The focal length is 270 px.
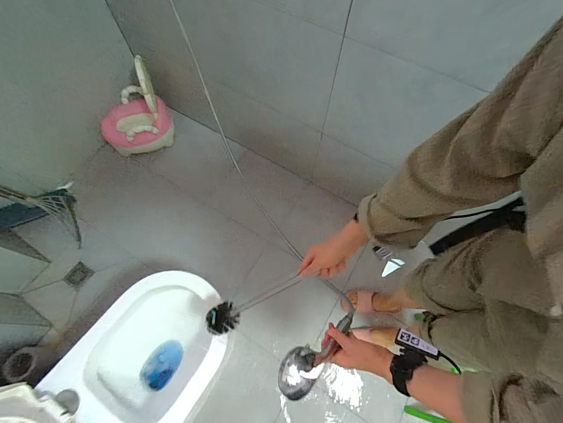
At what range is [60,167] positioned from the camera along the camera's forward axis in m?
1.449

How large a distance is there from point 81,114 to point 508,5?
166.6 centimetres

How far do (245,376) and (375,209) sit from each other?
959 millimetres

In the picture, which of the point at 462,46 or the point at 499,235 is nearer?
the point at 499,235

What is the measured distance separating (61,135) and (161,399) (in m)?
1.313

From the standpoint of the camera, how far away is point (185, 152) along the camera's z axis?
5.388ft

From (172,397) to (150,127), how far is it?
1.170 meters

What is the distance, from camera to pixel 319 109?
1.255m

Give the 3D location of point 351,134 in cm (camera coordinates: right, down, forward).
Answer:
(28.0, -31.0, 109.9)

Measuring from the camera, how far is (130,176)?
1.530 m

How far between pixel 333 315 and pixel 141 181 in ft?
4.131

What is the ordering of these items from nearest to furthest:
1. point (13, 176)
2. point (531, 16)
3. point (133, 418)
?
1. point (531, 16)
2. point (133, 418)
3. point (13, 176)

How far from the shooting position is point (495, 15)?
520mm

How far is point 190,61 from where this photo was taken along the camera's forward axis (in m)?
1.175

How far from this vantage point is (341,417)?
3.427 feet

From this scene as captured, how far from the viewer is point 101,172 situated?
4.710 feet

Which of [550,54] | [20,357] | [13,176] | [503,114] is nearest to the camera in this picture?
[550,54]

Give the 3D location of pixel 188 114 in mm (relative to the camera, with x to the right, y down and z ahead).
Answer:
(-541, -567, 1591)

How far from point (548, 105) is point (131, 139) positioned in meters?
1.527

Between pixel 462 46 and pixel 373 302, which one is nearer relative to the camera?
pixel 462 46

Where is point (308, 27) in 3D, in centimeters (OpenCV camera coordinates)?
(8.2, -57.0, 84.8)

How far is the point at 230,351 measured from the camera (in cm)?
112.4
